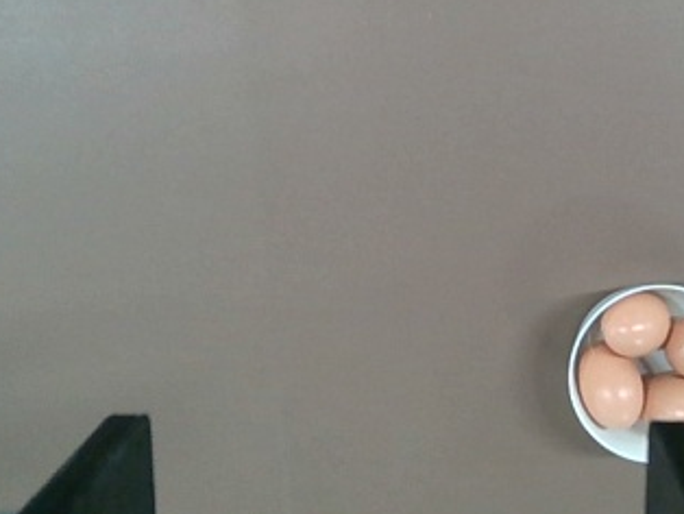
Turned upside down by a half turn, would the image show the egg at pixel (611,380) in its right half?
[A] no
[B] yes
=> A
Suppose the image is cut in two down the middle and only the left piece is saved. Is the egg at pixel (611,380) in the saved piece?
[A] no
[B] yes
=> A
